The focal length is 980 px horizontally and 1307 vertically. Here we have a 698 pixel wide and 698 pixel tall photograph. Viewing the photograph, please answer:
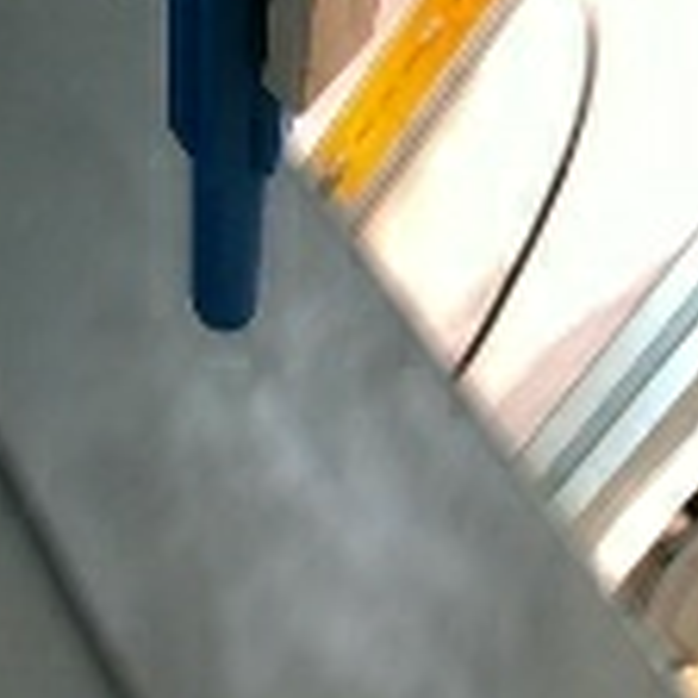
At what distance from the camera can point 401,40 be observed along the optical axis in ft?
1.850

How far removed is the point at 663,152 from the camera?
0.599 m

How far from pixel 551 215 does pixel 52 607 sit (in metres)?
0.341

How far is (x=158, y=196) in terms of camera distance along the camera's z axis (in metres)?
0.512

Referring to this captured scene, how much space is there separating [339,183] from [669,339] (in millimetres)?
192

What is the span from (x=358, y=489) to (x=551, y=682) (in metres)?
0.105

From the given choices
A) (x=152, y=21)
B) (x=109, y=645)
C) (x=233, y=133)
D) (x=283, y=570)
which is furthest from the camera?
(x=152, y=21)

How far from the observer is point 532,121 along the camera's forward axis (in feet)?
1.998

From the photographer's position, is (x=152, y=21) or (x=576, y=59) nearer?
(x=152, y=21)

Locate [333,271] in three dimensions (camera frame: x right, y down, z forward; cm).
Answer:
(-0.9, -3.1, 52.0)

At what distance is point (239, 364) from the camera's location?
1.614ft

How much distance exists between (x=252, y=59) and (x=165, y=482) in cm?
33.9

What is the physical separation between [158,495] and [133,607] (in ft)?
0.133

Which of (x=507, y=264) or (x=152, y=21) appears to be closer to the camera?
(x=152, y=21)

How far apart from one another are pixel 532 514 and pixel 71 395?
8.92 inches

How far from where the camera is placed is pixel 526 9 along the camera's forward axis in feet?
1.998

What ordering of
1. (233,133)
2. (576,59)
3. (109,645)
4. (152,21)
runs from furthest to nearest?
1. (576,59)
2. (152,21)
3. (109,645)
4. (233,133)

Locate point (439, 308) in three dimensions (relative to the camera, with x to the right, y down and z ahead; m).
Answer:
(0.053, -0.020, 0.614)

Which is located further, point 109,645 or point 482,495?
point 482,495

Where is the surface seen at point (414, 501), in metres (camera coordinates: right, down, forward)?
(0.029, 0.053, 0.490)

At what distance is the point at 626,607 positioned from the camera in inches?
19.56

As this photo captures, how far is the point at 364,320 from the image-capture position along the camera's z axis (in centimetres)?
51.5

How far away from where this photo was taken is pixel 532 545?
0.496 meters
